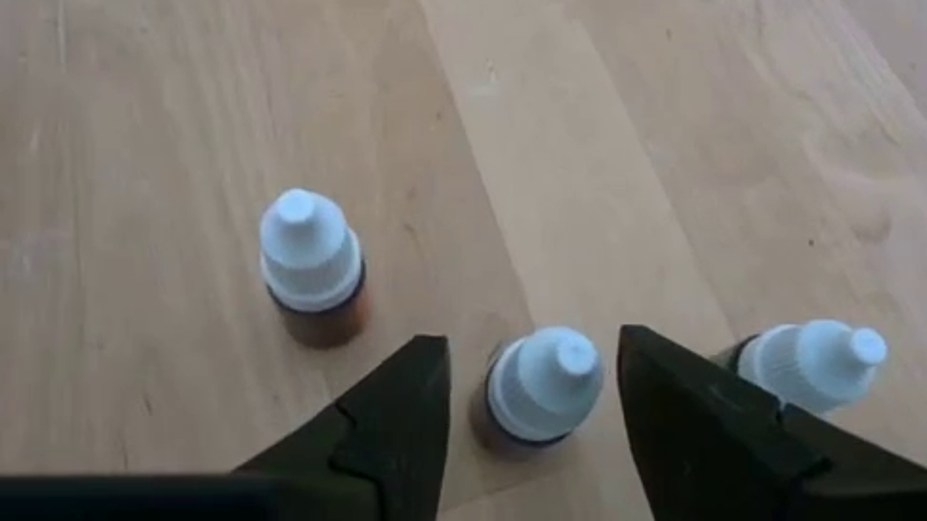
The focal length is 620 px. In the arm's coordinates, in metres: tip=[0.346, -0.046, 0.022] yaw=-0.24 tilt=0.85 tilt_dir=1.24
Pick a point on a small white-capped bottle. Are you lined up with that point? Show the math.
Small white-capped bottle: pixel (813, 361)
Spot straight below the gripper: (535, 351)
Gap right in the image ≈ 0.044 m
Gap up in the image ≈ -0.005 m
Image right, in the arm's axes = (cos(yaw), sin(yaw)) = (cos(-0.24), sin(-0.24)) = (0.971, -0.238)
Image up, in the arm's axes = (-sin(yaw), cos(yaw)) = (0.238, 0.971)
Move = gap right × image right + gap up × image up = 0.044 × (0.971, -0.238) + (-0.005) × (0.238, 0.971) = (0.042, -0.015) m
Target = tip + move = (0.346, -0.046) + (0.042, -0.015) = (0.388, -0.061) m
Distance to move = √(0.042² + (-0.015)²) = 0.045 m
Lined up (within 0.02 m)? 0.045 ≥ 0.02, so no
